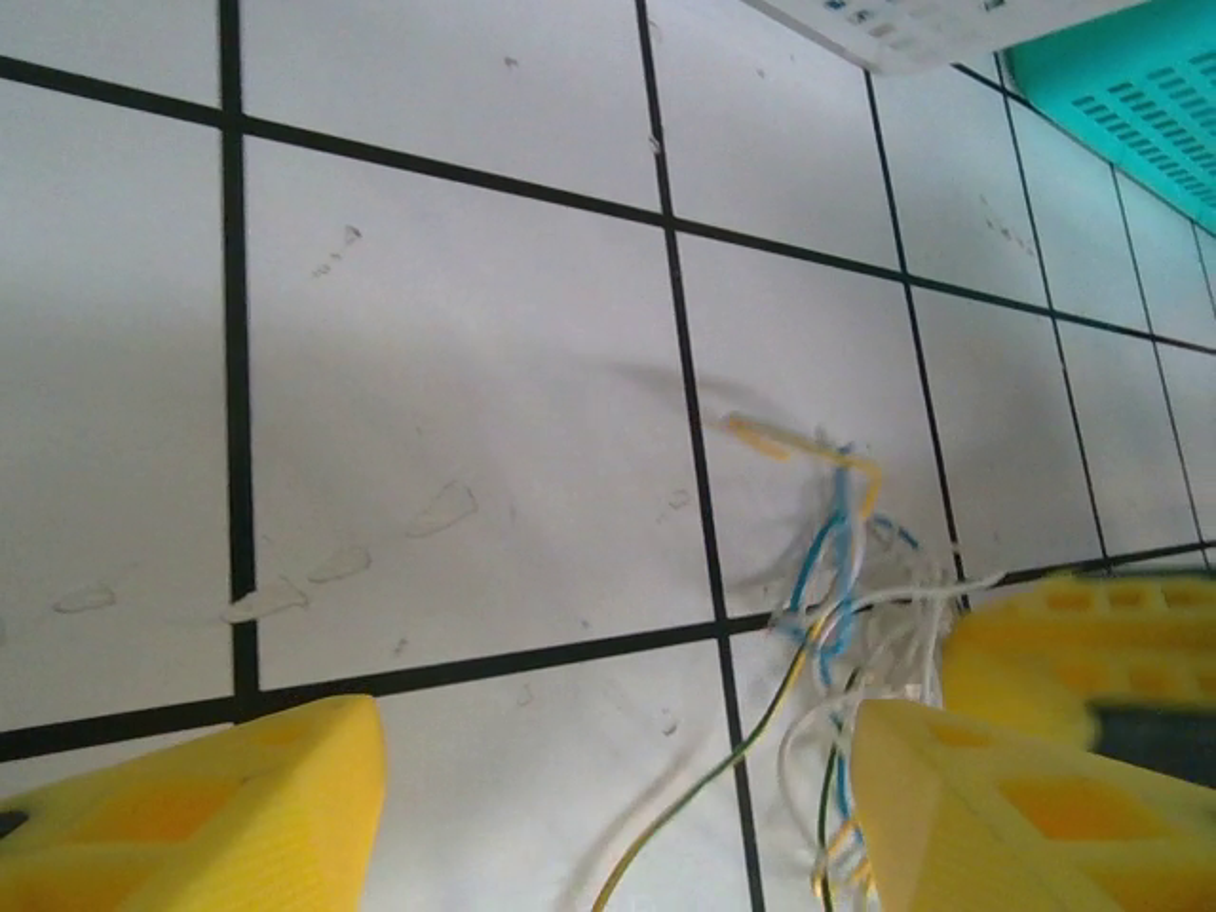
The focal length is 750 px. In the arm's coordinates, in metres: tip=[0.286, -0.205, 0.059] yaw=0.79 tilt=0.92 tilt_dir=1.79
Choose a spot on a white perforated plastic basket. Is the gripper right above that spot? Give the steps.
White perforated plastic basket: pixel (888, 37)
Going straight down, the gripper lands at: (449, 713)
Gap right in the image ≈ 0.121 m
Gap up in the image ≈ 0.197 m
Image right, in the arm's axes = (cos(yaw), sin(yaw)) = (cos(0.79), sin(0.79)) = (0.704, 0.710)
Image up, in the arm's axes = (-sin(yaw), cos(yaw)) = (-0.710, 0.704)
Move = gap right * image right + gap up * image up = 0.121 * (0.704, 0.710) + 0.197 * (-0.710, 0.704) = (-0.055, 0.225) m
New position = tip + move = (0.286, -0.205) + (-0.055, 0.225) = (0.231, 0.020) m
Length of the move = sqrt((-0.055)^2 + 0.225^2) = 0.232 m
Lined up (within 0.02 m)? 0.232 >= 0.02, so no
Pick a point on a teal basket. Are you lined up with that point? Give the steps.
Teal basket: pixel (1125, 80)
Going straight down, the gripper lands at: (449, 713)
Gap right in the image ≈ 0.249 m
Gap up in the image ≈ 0.233 m
Image right, in the arm's axes = (cos(yaw), sin(yaw)) = (cos(0.79), sin(0.79)) = (0.704, 0.710)
Image up, in the arm's axes = (-sin(yaw), cos(yaw)) = (-0.710, 0.704)
Move = gap right * image right + gap up * image up = 0.249 * (0.704, 0.710) + 0.233 * (-0.710, 0.704) = (0.010, 0.341) m
New position = tip + move = (0.286, -0.205) + (0.010, 0.341) = (0.296, 0.136) m
Length of the move = sqrt(0.010^2 + 0.341^2) = 0.341 m
Lined up (within 0.02 m)? 0.341 >= 0.02, so no
